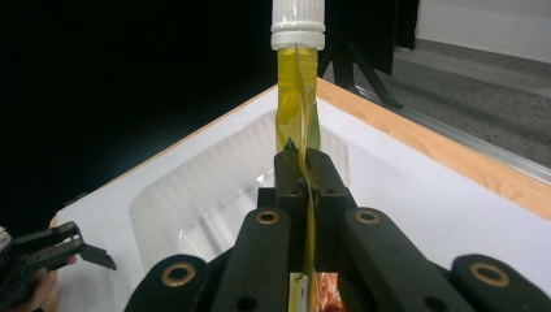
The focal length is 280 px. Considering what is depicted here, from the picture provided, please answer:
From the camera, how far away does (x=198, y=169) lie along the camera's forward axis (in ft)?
1.193

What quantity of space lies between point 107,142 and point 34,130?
0.247m

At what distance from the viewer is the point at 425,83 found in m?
1.509

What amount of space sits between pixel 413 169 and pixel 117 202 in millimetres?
461

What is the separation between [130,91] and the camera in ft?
3.819

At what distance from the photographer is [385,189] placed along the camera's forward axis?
358 millimetres

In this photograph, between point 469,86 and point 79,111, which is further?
point 469,86

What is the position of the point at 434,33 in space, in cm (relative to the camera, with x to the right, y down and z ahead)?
(91.9, -70.5, 161.3)

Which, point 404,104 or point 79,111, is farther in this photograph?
point 404,104

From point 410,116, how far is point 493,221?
1171mm

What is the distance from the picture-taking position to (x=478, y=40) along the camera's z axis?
1449mm

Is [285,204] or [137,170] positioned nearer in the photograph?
[285,204]

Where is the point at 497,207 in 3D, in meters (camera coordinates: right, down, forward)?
(0.243, 0.057, 0.306)

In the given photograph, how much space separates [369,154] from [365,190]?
0.214 ft

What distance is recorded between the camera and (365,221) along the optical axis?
0.069 m

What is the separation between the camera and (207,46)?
1231 millimetres

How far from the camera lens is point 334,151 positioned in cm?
32.8

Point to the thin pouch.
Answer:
[298,98]
